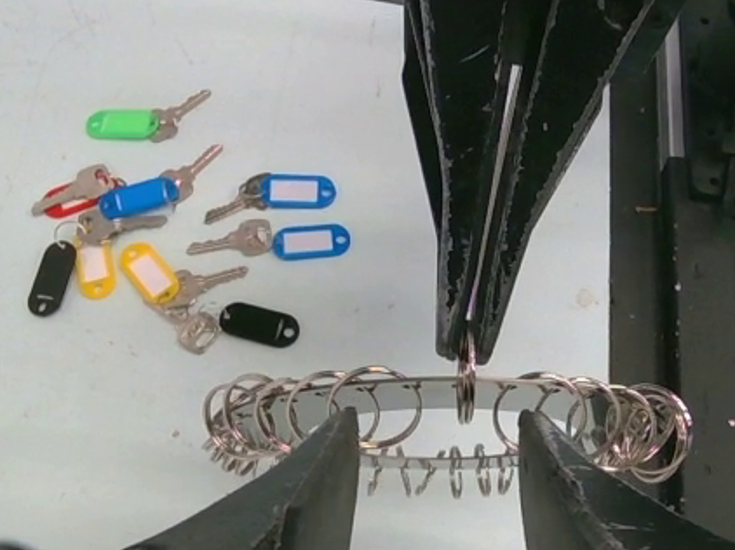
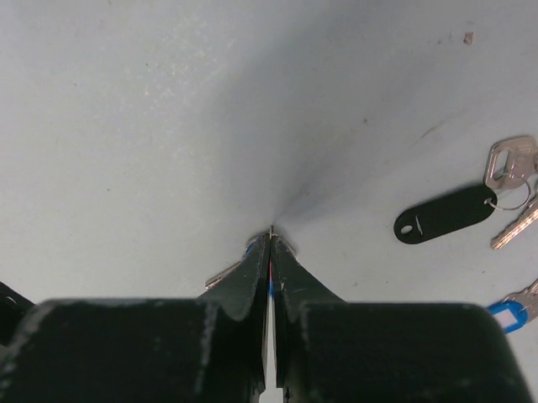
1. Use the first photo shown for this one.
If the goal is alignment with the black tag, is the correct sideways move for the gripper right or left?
Left.
